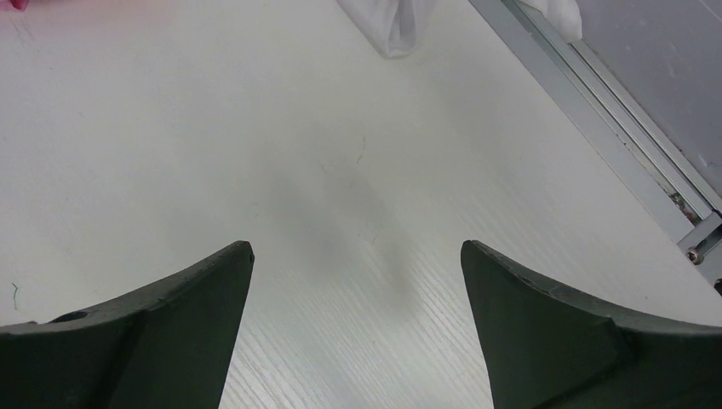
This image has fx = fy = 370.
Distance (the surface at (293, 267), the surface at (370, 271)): 5.0 cm
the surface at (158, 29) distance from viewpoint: 25.0 cm
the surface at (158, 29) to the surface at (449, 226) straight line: 23.9 cm
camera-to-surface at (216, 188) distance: 24.3 cm
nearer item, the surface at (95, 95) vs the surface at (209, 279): The surface at (209, 279)
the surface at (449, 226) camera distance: 24.4 cm
